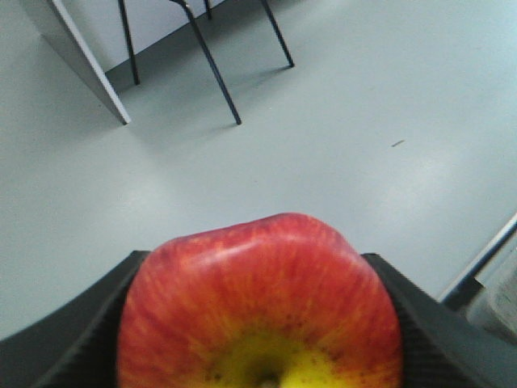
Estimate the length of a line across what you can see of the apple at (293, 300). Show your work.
Physical span ≈ 5.8 cm
Opposite edges: (126, 300), (390, 300)
Apparent span = 390 − 126 = 264 px
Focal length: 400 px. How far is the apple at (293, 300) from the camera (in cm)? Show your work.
Distance = focal length × physical span / apparent span = 400 × 5.8 / 264 = 8.8 cm
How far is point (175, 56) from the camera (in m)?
1.677
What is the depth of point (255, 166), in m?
1.351
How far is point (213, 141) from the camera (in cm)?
142.8
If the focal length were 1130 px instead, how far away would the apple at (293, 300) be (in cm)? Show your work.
Distance = focal length × physical span / apparent span = 1130 × 5.8 / 264 = 24.8 cm
